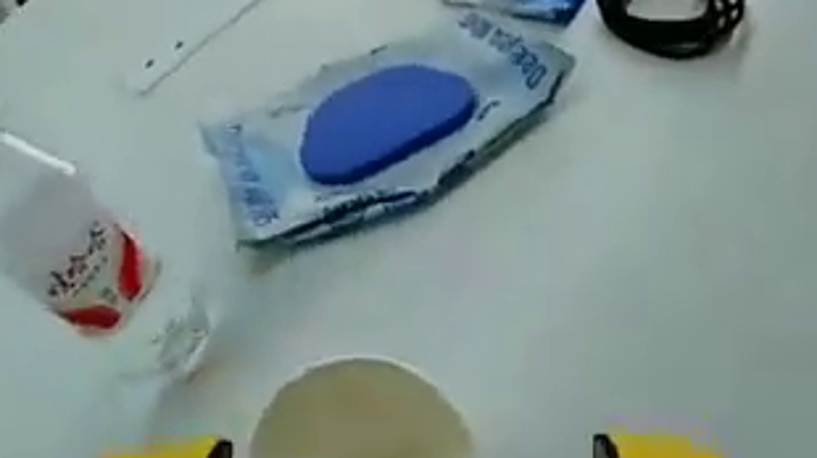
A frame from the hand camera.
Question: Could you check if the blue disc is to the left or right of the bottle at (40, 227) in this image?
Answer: right

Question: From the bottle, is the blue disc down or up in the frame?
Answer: up

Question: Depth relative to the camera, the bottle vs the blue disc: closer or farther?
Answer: closer

